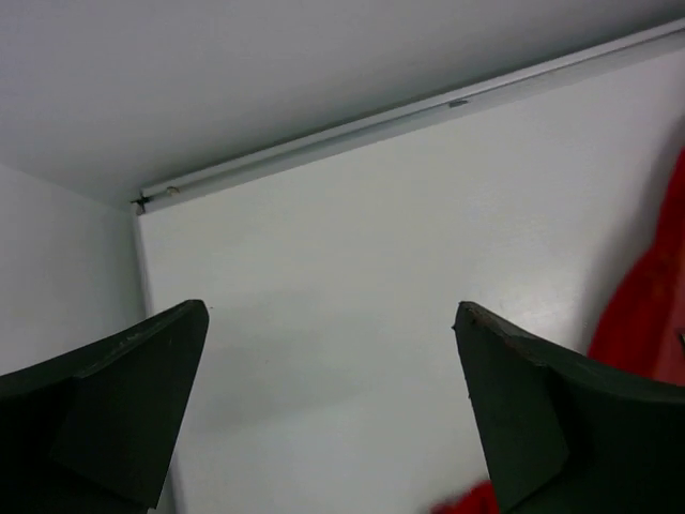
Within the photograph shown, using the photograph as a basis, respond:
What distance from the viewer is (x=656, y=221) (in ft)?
1.182

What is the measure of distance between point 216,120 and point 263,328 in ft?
0.696

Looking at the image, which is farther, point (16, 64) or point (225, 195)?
point (225, 195)

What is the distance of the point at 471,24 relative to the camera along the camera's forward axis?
37.3 centimetres

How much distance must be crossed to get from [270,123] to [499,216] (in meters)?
0.250

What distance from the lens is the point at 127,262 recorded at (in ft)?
1.731

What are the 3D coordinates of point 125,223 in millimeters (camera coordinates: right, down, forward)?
(-284, -51, 537)

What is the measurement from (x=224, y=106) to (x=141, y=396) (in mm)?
344

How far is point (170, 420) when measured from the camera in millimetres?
122

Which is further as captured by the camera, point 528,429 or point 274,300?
point 274,300

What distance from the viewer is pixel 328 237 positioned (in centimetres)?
43.0

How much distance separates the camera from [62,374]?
3.26 inches

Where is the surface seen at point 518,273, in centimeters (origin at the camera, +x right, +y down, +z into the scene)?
(15.8, 1.0, 38.0)

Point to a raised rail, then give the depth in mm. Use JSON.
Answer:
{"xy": [407, 112], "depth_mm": 448}

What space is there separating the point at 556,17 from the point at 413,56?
14.1 cm

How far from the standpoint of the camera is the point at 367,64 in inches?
15.31

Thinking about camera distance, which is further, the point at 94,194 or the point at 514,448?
the point at 94,194

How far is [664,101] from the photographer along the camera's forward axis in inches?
14.73
